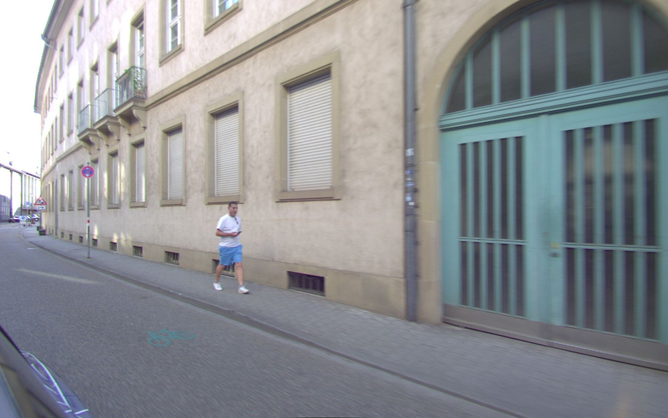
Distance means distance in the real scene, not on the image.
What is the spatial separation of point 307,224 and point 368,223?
4.34ft

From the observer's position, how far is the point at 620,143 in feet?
11.6

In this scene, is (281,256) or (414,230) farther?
(281,256)

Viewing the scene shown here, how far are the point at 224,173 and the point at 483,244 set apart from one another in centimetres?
607

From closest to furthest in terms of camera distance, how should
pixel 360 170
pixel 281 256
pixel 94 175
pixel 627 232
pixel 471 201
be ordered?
pixel 627 232
pixel 471 201
pixel 360 170
pixel 281 256
pixel 94 175

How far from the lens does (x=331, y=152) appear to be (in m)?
6.00

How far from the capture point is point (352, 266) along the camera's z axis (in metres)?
5.45

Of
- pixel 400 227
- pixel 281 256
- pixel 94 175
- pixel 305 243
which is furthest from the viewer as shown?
pixel 94 175

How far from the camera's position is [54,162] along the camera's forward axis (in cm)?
2546

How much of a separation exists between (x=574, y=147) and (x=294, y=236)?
4.37 m

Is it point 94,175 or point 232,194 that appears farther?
point 94,175

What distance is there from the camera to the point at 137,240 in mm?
11767

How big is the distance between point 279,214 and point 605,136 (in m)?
4.93

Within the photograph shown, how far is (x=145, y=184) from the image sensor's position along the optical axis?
11269 mm

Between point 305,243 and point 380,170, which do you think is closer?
point 380,170

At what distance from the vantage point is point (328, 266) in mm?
5787

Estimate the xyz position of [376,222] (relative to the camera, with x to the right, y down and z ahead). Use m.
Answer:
(0.71, 0.21, 5.15)

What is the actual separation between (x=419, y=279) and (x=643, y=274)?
2324mm

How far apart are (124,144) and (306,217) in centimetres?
1010

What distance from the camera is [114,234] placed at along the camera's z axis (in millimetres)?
13553

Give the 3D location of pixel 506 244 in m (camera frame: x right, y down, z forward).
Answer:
(2.18, 0.44, 4.27)

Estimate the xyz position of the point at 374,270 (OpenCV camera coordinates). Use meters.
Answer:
(0.69, 0.90, 5.16)

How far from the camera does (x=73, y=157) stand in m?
19.1
